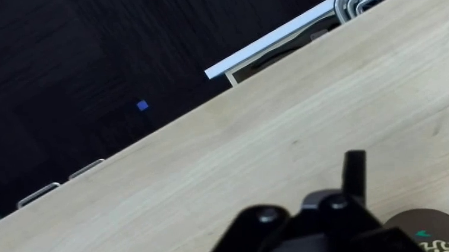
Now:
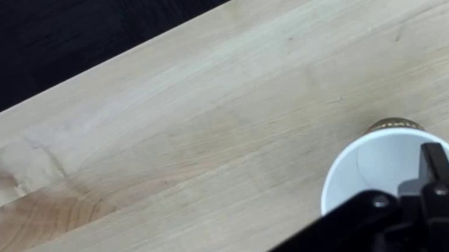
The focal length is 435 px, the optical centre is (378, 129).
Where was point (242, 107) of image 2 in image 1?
hidden
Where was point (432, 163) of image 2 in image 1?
on the gripper
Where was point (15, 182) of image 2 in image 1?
out of view
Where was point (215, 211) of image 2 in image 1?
out of view
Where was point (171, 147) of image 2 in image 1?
out of view
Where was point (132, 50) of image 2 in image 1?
[90, 171]
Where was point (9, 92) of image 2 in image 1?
out of view
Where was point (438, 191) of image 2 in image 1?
on the gripper
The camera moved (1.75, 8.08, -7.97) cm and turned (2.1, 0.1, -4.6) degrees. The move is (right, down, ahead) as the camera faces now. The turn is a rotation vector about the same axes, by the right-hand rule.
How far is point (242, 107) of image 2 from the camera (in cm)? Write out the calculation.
In image 1: hidden, so can't triangulate
Estimated depth: about 33.9 cm
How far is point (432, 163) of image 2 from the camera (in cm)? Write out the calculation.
In image 1: it moves with the camera, so can't triangulate
Estimated depth: about 15.0 cm
